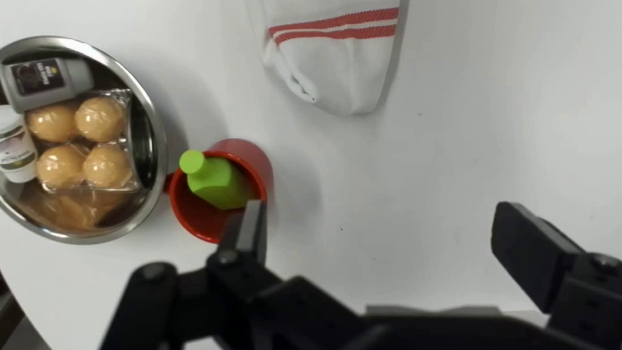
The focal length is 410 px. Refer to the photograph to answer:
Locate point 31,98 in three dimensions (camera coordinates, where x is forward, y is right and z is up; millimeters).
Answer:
(391, -270, 74)

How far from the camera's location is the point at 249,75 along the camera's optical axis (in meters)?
0.42

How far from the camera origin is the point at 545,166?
42.6 centimetres

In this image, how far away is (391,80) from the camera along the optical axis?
1.349 feet

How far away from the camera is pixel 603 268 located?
4.53 inches

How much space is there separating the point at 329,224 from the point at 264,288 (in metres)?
0.37

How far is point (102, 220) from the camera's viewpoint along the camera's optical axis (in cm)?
40.9

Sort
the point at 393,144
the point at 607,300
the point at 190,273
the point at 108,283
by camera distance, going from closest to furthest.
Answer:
the point at 607,300 → the point at 190,273 → the point at 393,144 → the point at 108,283

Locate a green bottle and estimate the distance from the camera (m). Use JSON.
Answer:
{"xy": [215, 179], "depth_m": 0.367}

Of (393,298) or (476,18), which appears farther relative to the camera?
(393,298)

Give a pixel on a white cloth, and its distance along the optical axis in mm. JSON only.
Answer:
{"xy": [333, 70], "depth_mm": 364}

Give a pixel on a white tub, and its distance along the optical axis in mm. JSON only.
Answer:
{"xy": [5, 142], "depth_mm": 398}

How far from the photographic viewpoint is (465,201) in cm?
44.2

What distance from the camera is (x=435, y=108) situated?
41.6 cm

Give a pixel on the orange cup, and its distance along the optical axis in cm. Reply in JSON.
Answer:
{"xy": [259, 162], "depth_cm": 40.3}

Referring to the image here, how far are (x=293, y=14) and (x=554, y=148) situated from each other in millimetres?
290

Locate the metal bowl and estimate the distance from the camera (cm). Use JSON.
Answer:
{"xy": [73, 239], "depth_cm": 40.2}

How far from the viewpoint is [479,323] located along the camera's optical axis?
9.5 centimetres

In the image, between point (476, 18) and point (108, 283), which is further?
point (108, 283)

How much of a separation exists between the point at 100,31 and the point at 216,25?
0.406ft

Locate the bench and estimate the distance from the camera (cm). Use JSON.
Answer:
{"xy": [445, 148], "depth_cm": 42.7}

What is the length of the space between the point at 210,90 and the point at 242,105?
0.122 feet

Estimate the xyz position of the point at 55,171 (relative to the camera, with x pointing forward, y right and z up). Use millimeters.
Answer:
(398, -250, 4)
